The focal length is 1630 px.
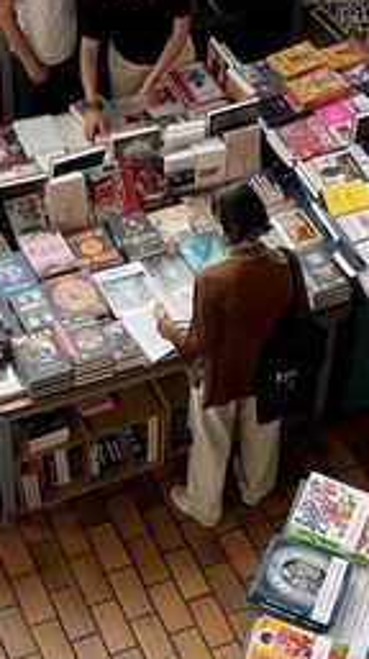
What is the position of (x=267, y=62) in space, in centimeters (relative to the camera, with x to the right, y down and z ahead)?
(39, -126, 768)

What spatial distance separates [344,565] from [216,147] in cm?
220

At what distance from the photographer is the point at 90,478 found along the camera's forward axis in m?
6.95

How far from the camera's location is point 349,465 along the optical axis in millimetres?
7156

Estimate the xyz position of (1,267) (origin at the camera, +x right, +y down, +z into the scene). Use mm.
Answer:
(-761, -256, 6772)

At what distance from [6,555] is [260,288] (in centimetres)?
169

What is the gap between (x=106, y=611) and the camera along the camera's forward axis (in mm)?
6590

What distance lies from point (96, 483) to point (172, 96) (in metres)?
1.85

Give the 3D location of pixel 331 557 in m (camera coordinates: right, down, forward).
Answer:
(0.52, 0.80, 5.68)

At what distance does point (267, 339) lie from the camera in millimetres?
6179

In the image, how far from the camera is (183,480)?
23.2 ft

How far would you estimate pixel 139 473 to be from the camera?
7049 mm

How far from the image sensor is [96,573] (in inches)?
265

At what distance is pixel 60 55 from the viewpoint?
766 centimetres

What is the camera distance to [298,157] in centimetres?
722

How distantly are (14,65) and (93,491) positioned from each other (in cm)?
233

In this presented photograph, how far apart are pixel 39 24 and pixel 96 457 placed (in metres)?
2.05

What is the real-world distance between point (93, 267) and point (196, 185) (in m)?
0.67
